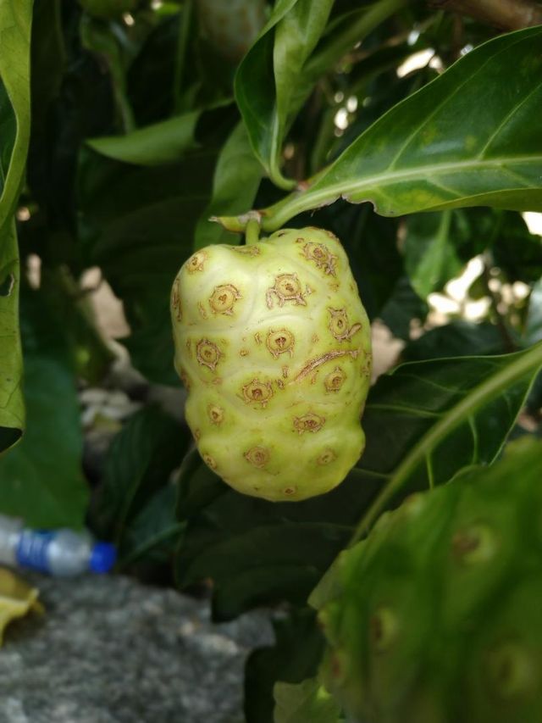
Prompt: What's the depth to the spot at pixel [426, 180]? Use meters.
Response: Roughly 0.456 meters from the viewpoint.

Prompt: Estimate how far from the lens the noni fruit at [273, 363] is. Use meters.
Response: About 0.413 meters.

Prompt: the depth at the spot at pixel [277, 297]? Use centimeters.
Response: Roughly 41.4 centimeters.

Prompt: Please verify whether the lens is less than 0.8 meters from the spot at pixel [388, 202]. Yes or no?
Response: Yes.

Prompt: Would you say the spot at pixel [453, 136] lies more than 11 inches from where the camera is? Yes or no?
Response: Yes.

